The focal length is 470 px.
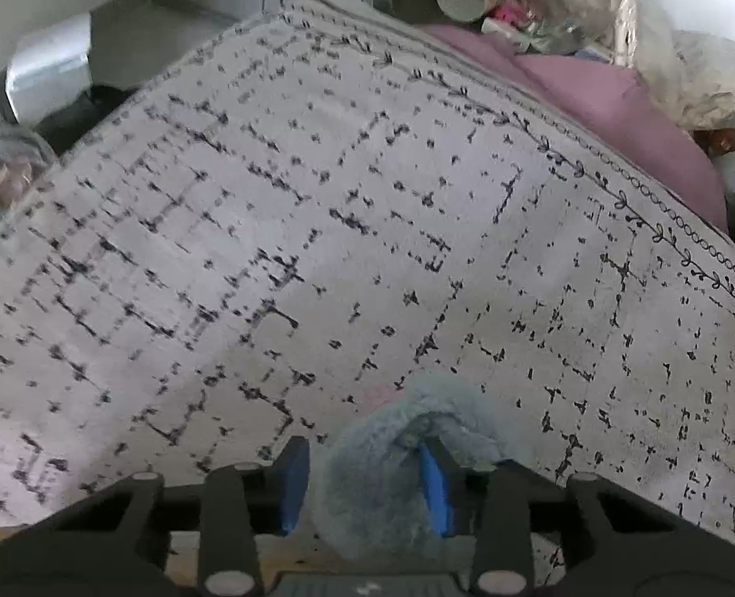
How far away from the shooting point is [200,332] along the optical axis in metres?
0.222

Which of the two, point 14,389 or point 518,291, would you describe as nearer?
point 14,389

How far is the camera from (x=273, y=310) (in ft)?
0.765

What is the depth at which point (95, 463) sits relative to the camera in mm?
182

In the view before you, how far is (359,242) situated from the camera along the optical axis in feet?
0.838

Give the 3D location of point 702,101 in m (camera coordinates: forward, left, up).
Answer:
(0.413, -0.398, 0.246)

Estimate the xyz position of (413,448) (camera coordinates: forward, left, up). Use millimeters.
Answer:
(157, -16, -53)

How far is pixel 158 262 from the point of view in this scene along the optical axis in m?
0.230

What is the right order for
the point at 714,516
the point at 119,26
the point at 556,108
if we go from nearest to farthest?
the point at 714,516, the point at 556,108, the point at 119,26

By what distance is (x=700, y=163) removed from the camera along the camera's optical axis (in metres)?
0.382

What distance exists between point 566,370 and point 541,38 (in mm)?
407

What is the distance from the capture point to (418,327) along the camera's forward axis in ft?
0.799

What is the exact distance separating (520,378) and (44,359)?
0.255m

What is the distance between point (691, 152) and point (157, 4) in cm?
138.6

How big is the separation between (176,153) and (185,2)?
1.161m

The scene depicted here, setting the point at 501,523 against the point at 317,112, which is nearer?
the point at 501,523

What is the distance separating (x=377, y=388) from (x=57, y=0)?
1.283 m

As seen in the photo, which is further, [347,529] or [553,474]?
[553,474]

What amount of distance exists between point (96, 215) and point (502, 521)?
0.834ft

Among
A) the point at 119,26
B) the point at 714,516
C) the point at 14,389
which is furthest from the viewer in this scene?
the point at 119,26

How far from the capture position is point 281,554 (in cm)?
18.4

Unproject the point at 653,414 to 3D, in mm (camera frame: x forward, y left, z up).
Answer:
(247, -182, -70)

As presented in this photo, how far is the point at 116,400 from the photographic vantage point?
197 mm
